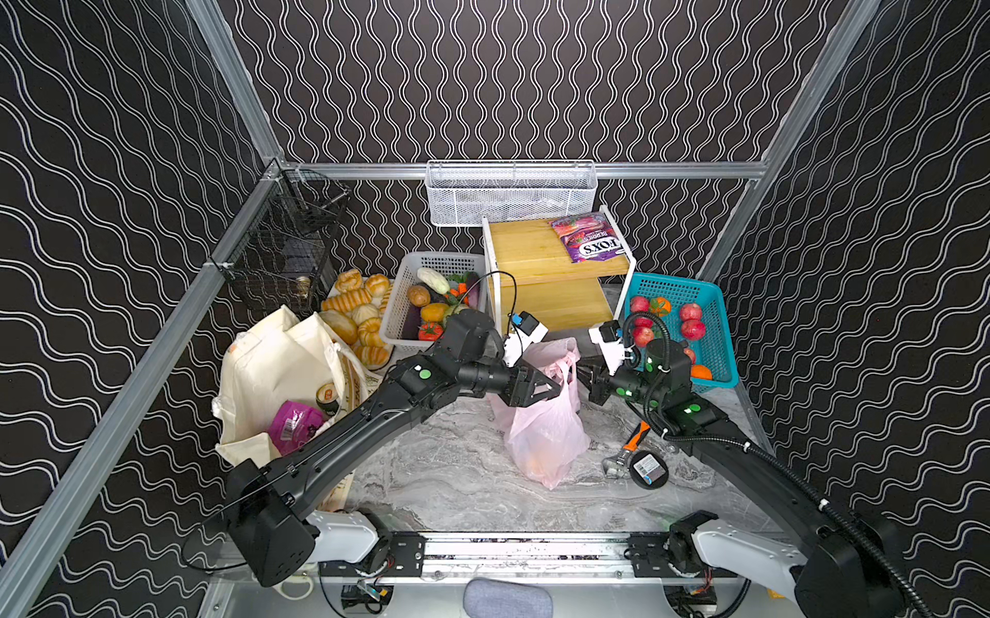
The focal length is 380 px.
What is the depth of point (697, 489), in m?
0.844
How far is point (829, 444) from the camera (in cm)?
76.6
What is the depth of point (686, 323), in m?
1.074
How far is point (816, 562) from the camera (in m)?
0.416
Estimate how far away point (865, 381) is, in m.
0.687
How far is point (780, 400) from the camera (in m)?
0.916
